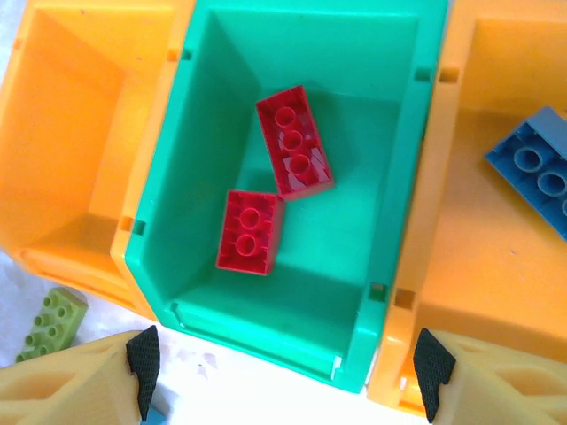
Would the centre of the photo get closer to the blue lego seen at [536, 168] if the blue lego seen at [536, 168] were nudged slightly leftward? yes
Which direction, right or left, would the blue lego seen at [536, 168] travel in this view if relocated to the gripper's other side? left
